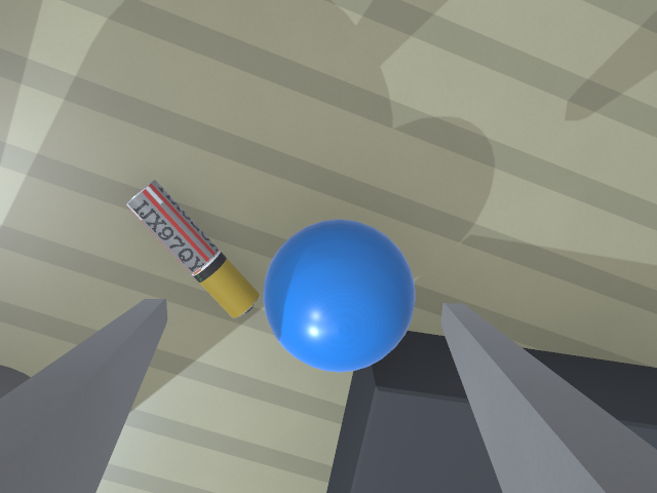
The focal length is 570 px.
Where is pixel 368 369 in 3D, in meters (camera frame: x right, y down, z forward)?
(0.011, 0.034, 0.156)

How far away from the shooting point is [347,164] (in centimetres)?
15.9

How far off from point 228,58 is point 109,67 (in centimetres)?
3.1

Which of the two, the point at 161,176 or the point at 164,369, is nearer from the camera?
the point at 161,176

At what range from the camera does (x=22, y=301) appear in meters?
0.170

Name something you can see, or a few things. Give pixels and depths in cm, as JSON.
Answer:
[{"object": "ball", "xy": [339, 295], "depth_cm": 13.0}, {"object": "battery", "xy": [193, 249], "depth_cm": 15.5}]

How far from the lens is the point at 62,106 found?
0.151 metres

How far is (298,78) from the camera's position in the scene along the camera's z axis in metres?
0.151

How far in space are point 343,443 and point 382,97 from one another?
0.343ft

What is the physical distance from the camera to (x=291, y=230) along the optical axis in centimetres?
16.5

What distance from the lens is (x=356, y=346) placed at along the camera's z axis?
134mm

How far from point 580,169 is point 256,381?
0.116 metres

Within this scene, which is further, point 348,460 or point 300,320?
point 348,460

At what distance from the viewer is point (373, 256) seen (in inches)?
5.31

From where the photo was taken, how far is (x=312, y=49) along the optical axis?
5.85 inches

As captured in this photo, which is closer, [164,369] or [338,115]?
[338,115]

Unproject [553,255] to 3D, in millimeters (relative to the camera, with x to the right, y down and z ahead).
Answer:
(67, 3, 170)

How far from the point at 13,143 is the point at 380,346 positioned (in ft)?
0.369
